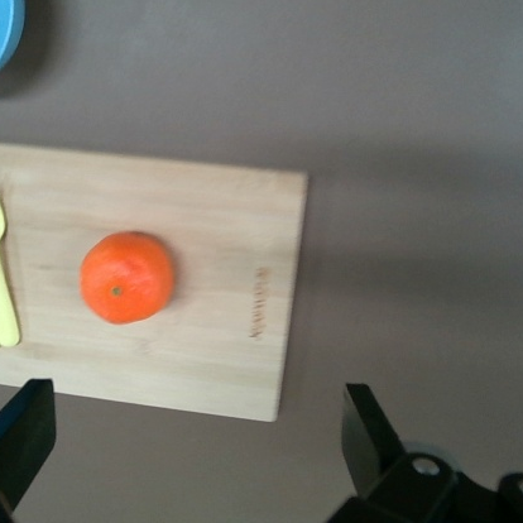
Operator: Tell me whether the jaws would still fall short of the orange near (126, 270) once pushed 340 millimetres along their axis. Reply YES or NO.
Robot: NO.
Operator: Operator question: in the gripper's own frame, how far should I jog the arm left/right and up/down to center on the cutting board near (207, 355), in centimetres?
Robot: It's 1 centimetre to the left and 8 centimetres down in the gripper's frame.
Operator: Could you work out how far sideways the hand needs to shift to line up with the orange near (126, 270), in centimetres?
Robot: Just about 7 centimetres to the left.
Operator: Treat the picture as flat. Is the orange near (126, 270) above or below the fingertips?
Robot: The orange near (126, 270) appears above the fingertips in the picture.
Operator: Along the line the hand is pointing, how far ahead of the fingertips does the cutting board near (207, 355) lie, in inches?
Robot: 11 inches along the approach axis.
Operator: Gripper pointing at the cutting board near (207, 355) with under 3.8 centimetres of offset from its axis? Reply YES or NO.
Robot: NO.
